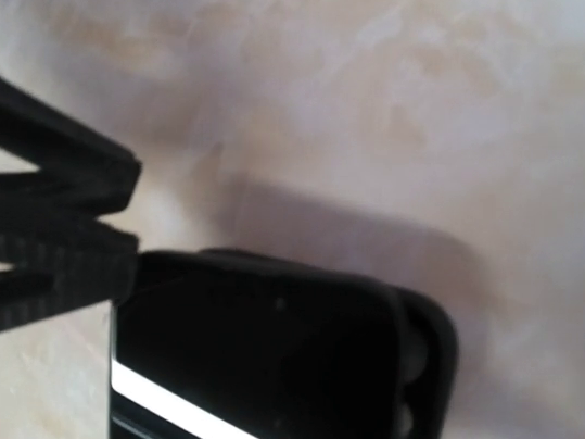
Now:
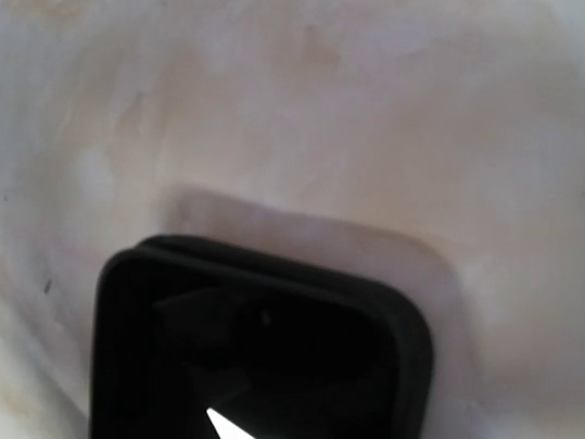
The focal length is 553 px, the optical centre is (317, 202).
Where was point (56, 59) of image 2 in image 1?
[120, 96]
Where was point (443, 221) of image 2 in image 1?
[509, 284]
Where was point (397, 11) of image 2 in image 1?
[478, 104]
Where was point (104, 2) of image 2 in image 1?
[177, 49]
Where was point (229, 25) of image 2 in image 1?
[316, 93]
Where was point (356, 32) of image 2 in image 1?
[440, 117]
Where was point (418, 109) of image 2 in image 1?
[492, 190]
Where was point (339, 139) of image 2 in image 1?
[421, 209]
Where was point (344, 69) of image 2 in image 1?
[428, 148]
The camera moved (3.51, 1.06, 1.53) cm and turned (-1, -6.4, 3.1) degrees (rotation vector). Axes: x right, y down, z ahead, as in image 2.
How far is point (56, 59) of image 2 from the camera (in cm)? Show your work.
Same point in image 1: (120, 96)
Lens distortion: too large to triangulate
Depth ~ 15.8 cm
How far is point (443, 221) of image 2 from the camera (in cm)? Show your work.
Same point in image 1: (509, 284)
Lens distortion: too large to triangulate
Depth ~ 10.3 cm
